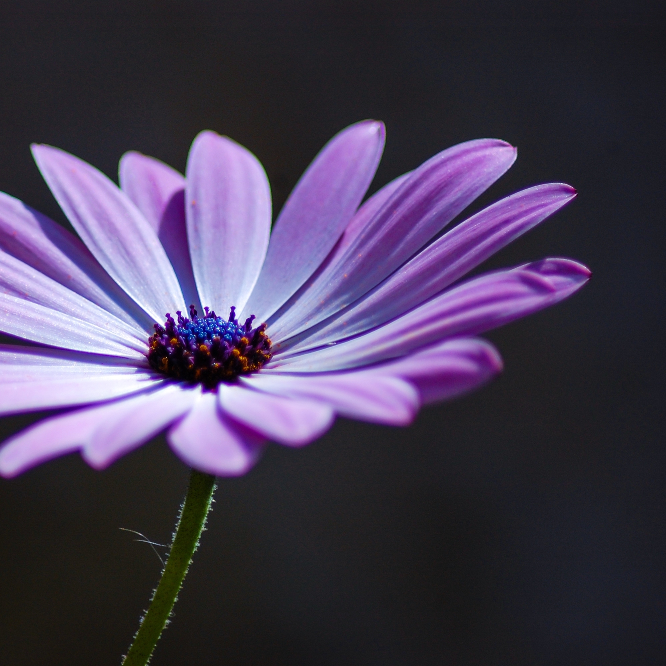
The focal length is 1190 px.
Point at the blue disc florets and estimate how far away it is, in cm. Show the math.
Position in the image: (207, 347)
Endpoints: (149, 348), (269, 346)
Apparent size = √((269 − 149)² + (348 − 346)²) = 120 px
Real size ≈ 1.1 cm
Distance = focal length × real size ÷ apparent size = 1190 × 1.1 ÷ 120 = 10.9 cm
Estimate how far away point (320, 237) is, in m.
0.105
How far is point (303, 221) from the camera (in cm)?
10.6
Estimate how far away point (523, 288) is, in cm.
7.9
